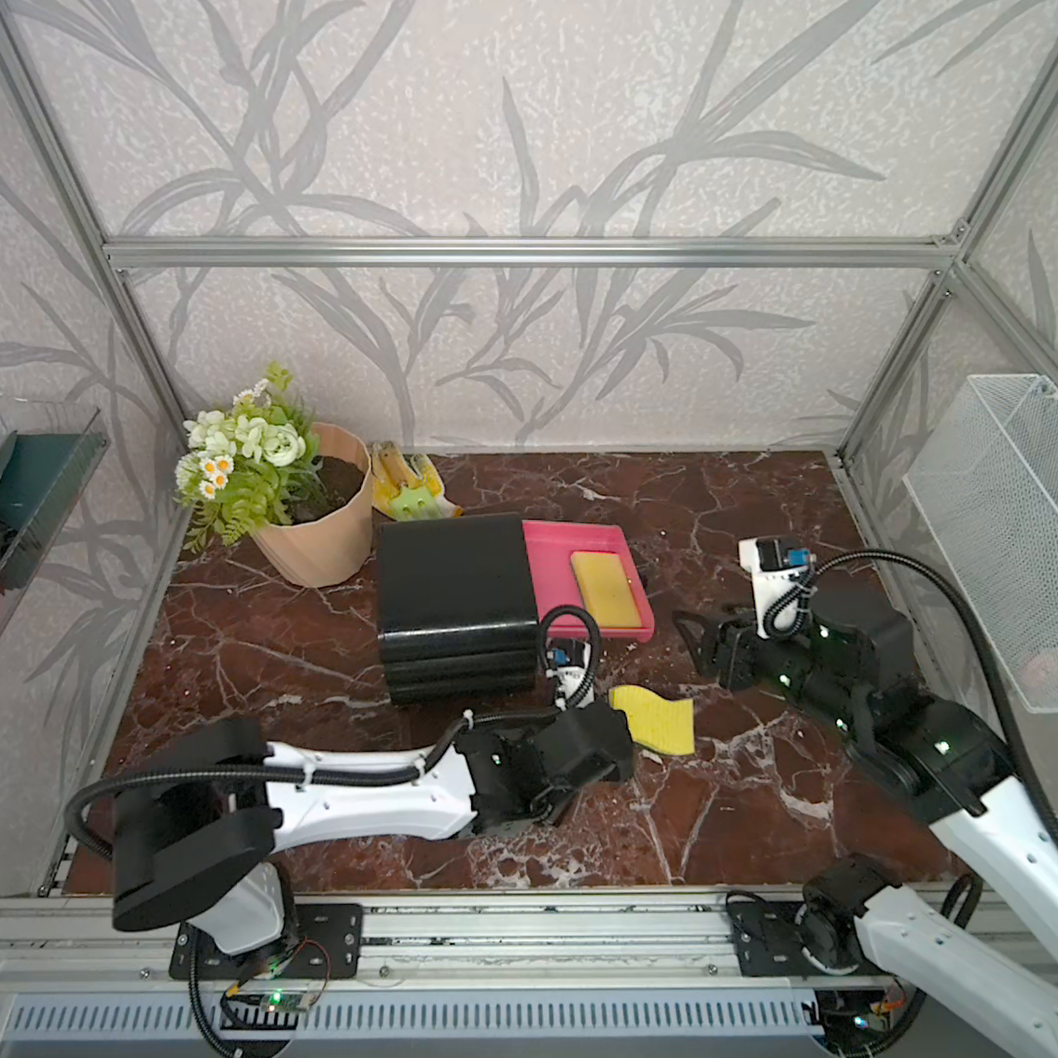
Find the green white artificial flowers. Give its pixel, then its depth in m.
(243, 463), 0.813 m
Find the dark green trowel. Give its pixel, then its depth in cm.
(23, 492), 74.1 cm
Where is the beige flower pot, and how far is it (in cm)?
(321, 548), 94.3 cm
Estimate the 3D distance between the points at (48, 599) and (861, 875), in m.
0.98
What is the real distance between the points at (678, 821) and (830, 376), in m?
0.77
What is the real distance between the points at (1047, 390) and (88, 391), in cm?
122.6
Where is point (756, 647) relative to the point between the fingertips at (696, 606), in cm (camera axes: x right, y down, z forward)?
2.7, 2.4, -9.5
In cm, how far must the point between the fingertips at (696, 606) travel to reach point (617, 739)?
19.4
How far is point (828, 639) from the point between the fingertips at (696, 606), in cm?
19.7
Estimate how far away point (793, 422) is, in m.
1.23
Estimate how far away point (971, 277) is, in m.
0.94
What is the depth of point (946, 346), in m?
1.02
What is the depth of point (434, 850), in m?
0.82
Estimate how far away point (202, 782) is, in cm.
48.8
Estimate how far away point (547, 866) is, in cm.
80.4
